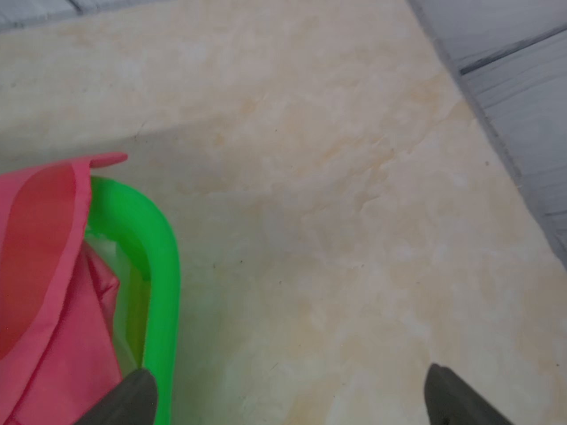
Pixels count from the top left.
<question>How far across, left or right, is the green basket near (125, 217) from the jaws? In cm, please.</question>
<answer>9.6 centimetres left</answer>
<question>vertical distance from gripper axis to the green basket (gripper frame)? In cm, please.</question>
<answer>0.5 centimetres up</answer>
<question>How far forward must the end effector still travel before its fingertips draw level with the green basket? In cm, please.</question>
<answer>Approx. 8.3 centimetres</answer>
